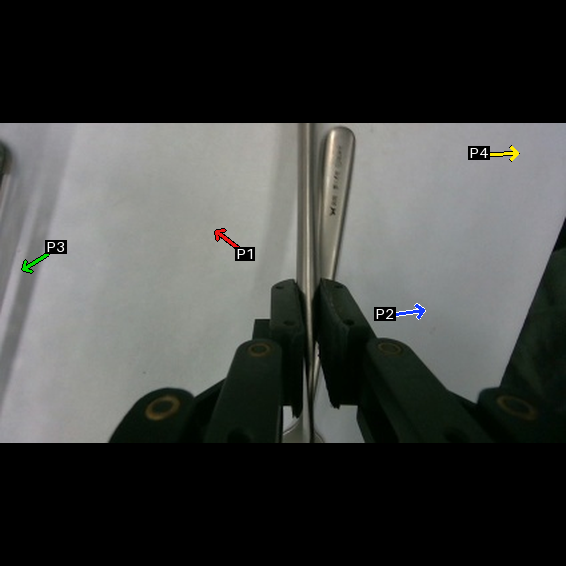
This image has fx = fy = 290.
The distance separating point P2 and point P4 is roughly 3.0 inches.
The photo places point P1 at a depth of 5.1 inches.
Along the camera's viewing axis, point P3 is 5.3 inches out.
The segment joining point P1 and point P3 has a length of 3.7 inches.
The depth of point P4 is 4.7 inches.
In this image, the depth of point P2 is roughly 4.9 inches.
